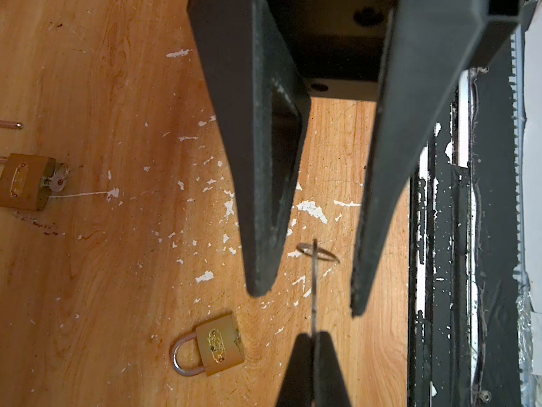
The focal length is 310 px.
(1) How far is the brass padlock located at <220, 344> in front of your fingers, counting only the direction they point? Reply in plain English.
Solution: About 5.9 in.
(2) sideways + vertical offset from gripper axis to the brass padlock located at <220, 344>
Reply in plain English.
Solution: Move the gripper 3.6 in to the left and 8.0 in down.
